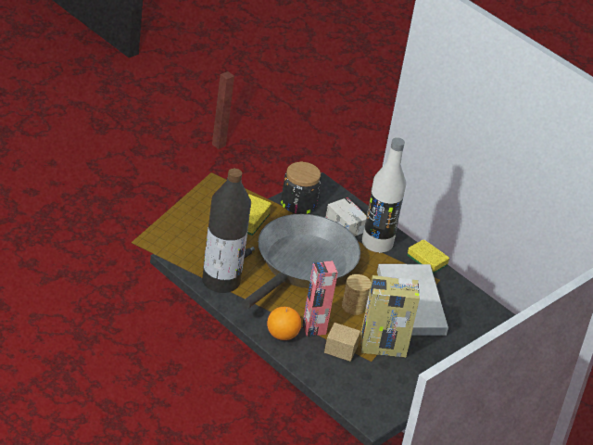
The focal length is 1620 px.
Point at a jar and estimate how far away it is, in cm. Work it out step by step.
Position in the image: (301, 188)
Edge pixels: (297, 213), (305, 162)
Size in the image = √((305 − 297)² + (213 − 162)²) = 52 px
Actual size ≈ 12.5 cm
Distance = focal length × actual size / size in the image = 1620 × 12.5 / 52 = 389.4 cm
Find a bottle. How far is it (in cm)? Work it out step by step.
Position in the image: (227, 235)
Edge pixels: (208, 228), (246, 233)
Size in the image = √((246 − 208)² + (233 − 228)²) = 38 px
Actual size ≈ 8.4 cm
Distance = focal length × actual size / size in the image = 1620 × 8.4 / 38 = 358.1 cm
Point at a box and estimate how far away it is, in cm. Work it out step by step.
Position in the image: (346, 215)
Edge pixels: (331, 203), (364, 225)
Size in the image = √((364 − 331)² + (225 − 203)²) = 40 px
Actual size ≈ 9.8 cm
Distance = focal length × actual size / size in the image = 1620 × 9.8 / 40 = 396.9 cm
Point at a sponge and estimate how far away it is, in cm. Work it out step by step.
Position in the image: (428, 256)
Edge pixels: (413, 246), (443, 267)
Size in the image = √((443 − 413)² + (267 − 246)²) = 37 px
Actual size ≈ 8.9 cm
Distance = focal length × actual size / size in the image = 1620 × 8.9 / 37 = 389.7 cm
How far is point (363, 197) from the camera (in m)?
5.486
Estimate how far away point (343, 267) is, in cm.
378.6
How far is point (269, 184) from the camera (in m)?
5.475
